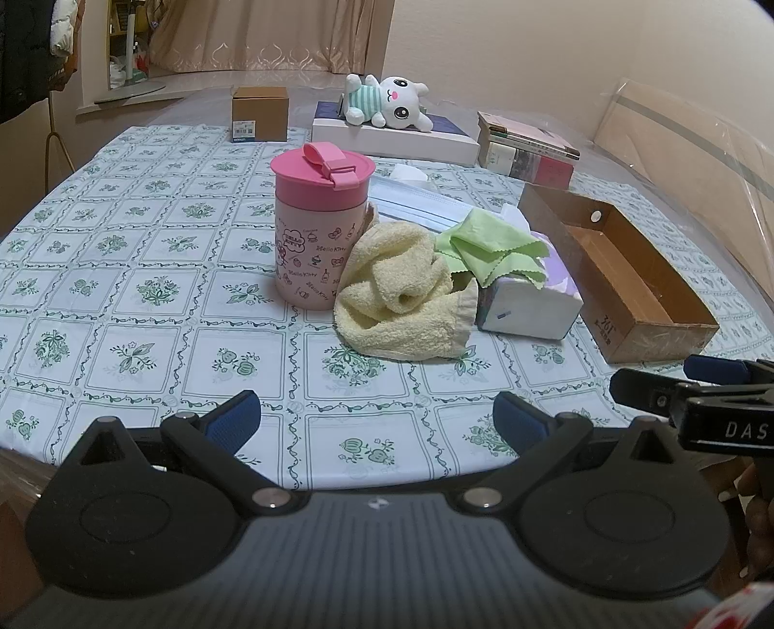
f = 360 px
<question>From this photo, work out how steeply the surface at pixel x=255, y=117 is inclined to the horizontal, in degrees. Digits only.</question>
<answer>87</answer>
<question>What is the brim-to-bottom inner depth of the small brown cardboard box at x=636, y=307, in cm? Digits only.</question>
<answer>6.2</answer>
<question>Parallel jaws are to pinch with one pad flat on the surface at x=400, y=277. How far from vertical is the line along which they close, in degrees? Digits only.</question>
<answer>29</answer>
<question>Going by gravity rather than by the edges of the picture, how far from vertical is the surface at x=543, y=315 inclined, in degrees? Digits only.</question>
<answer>3</answer>
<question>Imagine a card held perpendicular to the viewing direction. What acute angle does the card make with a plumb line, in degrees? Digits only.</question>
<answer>43</answer>
